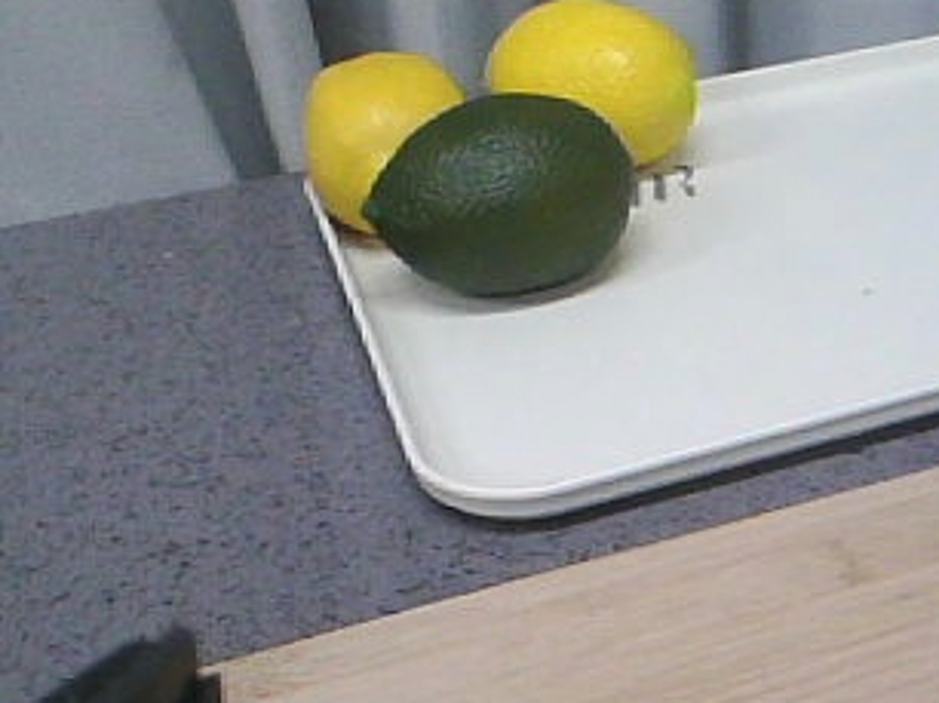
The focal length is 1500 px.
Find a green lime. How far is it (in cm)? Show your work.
Position in the image: (507, 198)
Opposite edges: (404, 141), (613, 246)
Size in pixels = √((613 − 404)² + (246 − 141)²) = 234 px
Real size ≈ 7.3 cm
Distance = focal length × real size ÷ size in pixels = 1500 × 7.3 ÷ 234 = 46.8 cm
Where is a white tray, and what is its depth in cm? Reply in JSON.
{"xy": [915, 228], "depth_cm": 52.8}
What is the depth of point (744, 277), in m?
0.505
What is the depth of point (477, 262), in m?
0.474
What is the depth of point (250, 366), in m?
0.478
